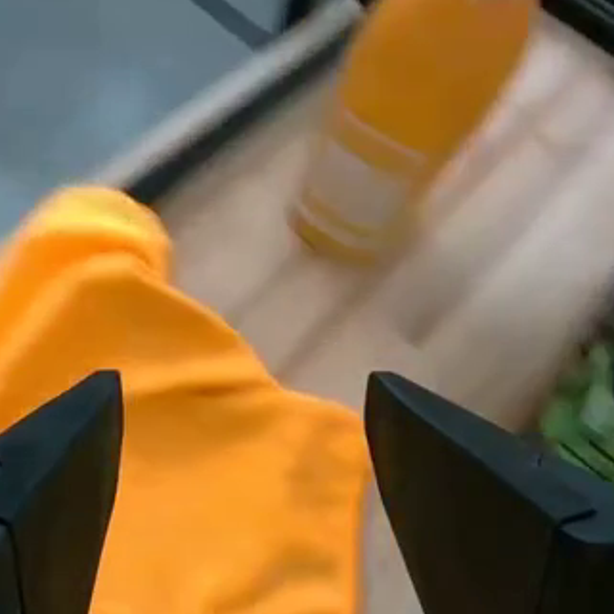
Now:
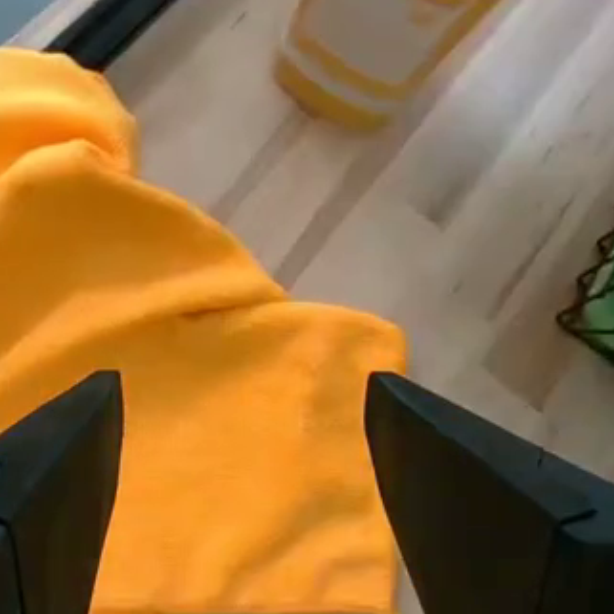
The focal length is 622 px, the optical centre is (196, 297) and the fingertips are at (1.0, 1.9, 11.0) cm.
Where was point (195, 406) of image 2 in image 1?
[196, 464]
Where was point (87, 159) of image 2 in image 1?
[132, 267]
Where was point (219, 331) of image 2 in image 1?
[221, 407]
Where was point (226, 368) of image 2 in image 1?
[224, 437]
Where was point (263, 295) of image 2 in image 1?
[258, 382]
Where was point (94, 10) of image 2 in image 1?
[150, 164]
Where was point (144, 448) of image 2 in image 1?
[150, 495]
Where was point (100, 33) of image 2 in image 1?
[153, 180]
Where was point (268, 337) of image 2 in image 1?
[261, 417]
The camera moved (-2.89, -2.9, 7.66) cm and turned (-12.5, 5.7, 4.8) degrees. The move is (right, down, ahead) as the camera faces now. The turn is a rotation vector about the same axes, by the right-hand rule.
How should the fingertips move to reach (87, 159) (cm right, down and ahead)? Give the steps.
Same point in image 1: (132, 267)
Lens distortion: small
Corrected for the turn = (132, 267) rotated by (12.5, -5.7, -4.8) degrees = (57, 134)
Parallax in x = 57 - 87 = -30 px
Pixels from centre = 57 - 196 = -139 px
Depth = (focal length × move right - pixels from centre × move ahead) / parallax = (622 × (-2.89) - (-139) × 7.66) / (-30) = (-1797.58 - (-1064.74)) / (-30) = -732.84 / (-30) = 24.4 cm
Right of the camera = (x - centre x) × depth / focal length = (87 - 196) × 24.4 / 622 = -4.3 cm
Down from the camera = (y - centre y) × depth / focal length = (159 - 297) × 24.4 / 622 = -5.4 cm
Offset = (right, down, depth) - fingertips = (-4.3, -5.4, 24.4) - (1.0, 1.9, 11.0) = (-5.3, -7.3, 13.4) cm
Between the fingers? no
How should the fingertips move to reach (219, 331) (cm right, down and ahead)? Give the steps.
Same point in image 1: (221, 407)
Lens distortion: small
Corrected for the turn = (221, 407) rotated by (12.5, -5.7, -4.8) degrees = (162, 270)
Parallax in y = 270 - 331 = -61 px
Pixels from centre = 270 - 297 = -27 px
Depth = (focal length × move down - pixels from centre × move ahead) / parallax = (622 × (-2.9) - (-27) × 7.66) / (-61) = (-1803.8 - (-206.82)) / (-61) = -1596.98 / (-61) = 26.2 cm
Right of the camera = (x - centre x) × depth / focal length = (219 - 196) × 26.2 / 622 = 1.0 cm
Down from the camera = (y - centre y) × depth / focal length = (331 - 297) × 26.2 / 622 = 1.4 cm
Offset = (right, down, depth) - fingertips = (1.0, 1.4, 26.2) - (1.0, 1.9, 11.0) = (0.0, -0.5, 15.2) cm
Between the fingers? no
